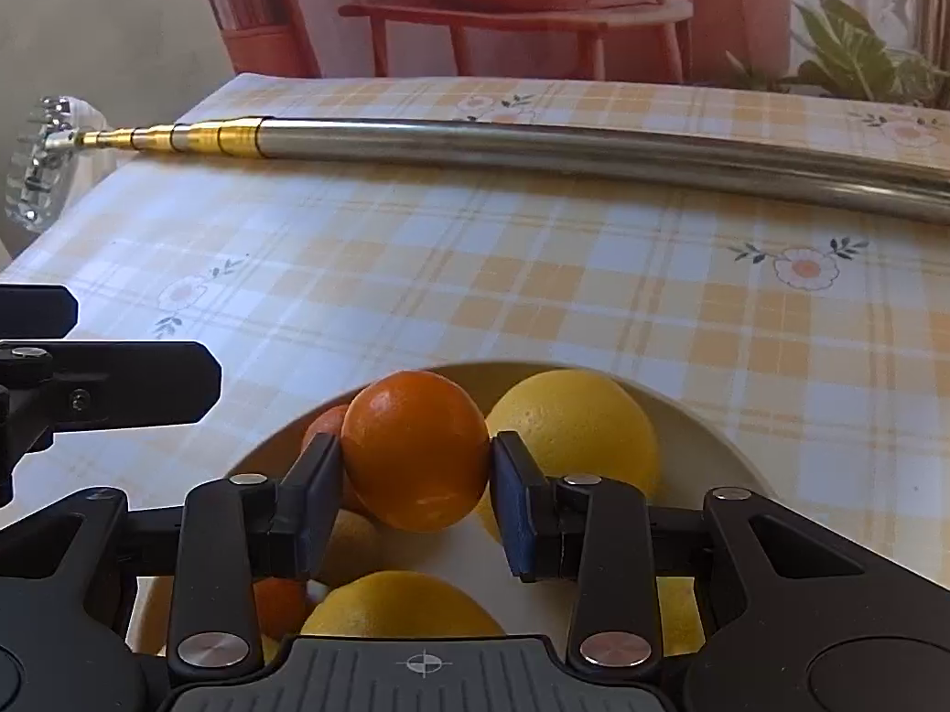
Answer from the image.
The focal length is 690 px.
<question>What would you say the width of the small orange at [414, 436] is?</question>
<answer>0.030 m</answer>
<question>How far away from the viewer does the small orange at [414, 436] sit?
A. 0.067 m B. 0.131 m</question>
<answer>B</answer>
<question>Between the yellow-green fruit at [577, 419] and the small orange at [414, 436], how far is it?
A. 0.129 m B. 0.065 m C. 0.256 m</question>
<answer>B</answer>
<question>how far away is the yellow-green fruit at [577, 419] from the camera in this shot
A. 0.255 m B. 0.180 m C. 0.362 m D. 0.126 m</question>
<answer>B</answer>
